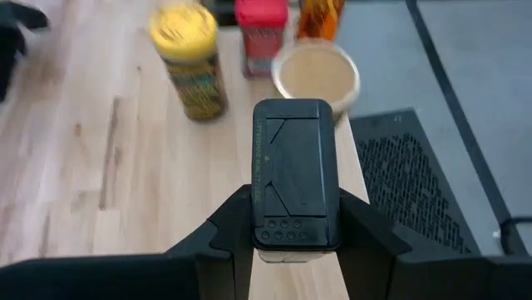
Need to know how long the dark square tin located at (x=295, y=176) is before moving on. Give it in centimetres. It's about 5.5 cm long.
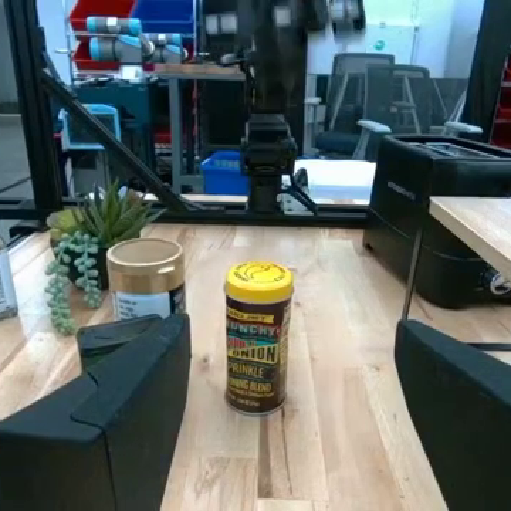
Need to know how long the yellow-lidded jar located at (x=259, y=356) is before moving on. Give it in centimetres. It's about 11.3 cm long.
